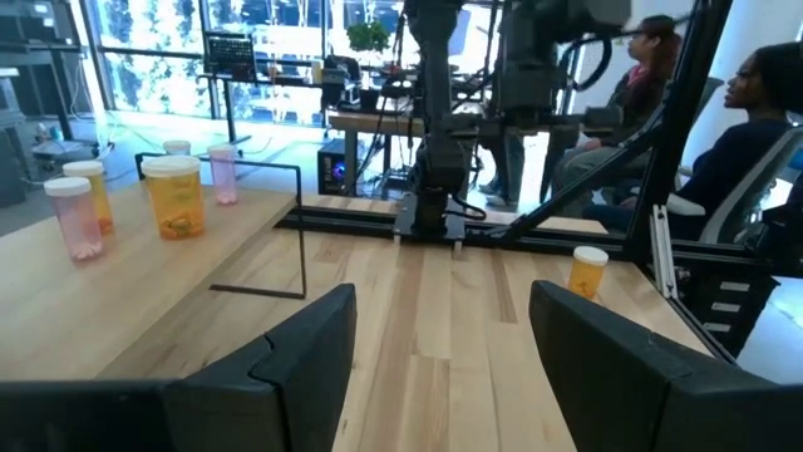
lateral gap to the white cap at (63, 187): left 26.2 centimeters
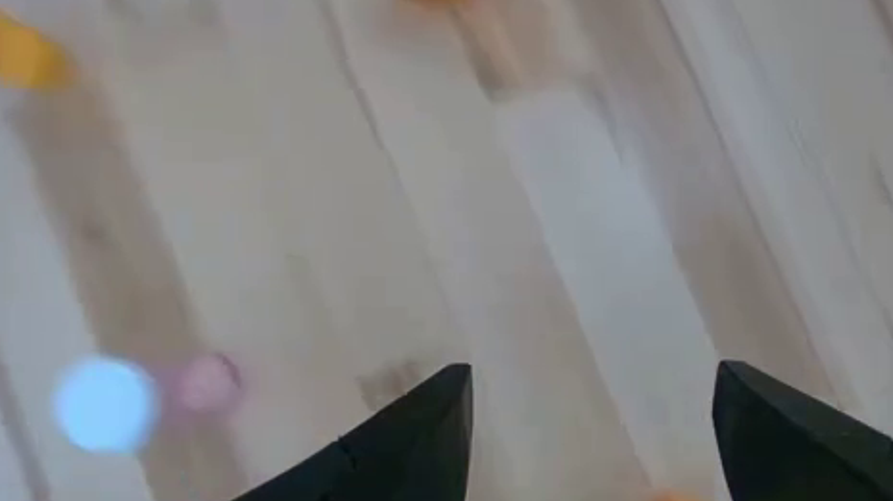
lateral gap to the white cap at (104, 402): left 13.5 centimeters
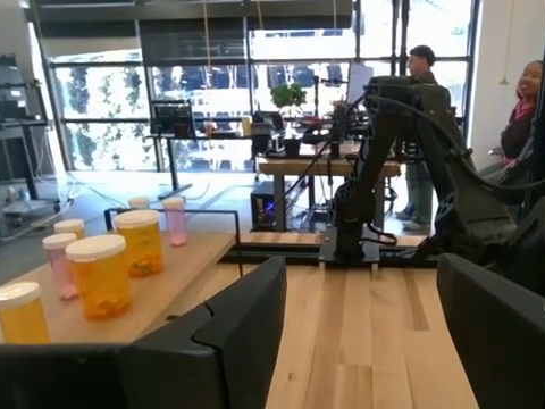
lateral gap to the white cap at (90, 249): left 21.4 centimeters
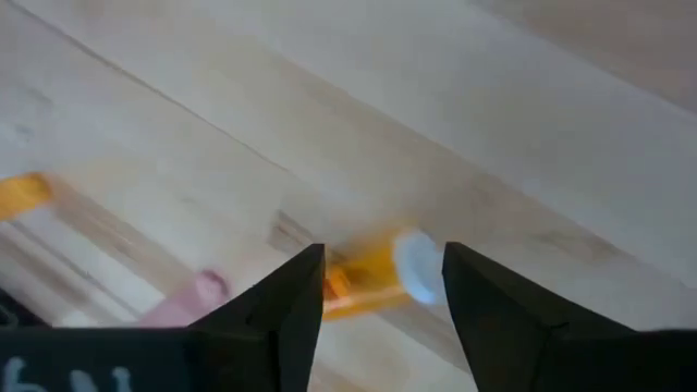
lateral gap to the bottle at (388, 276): right 0.4 centimeters
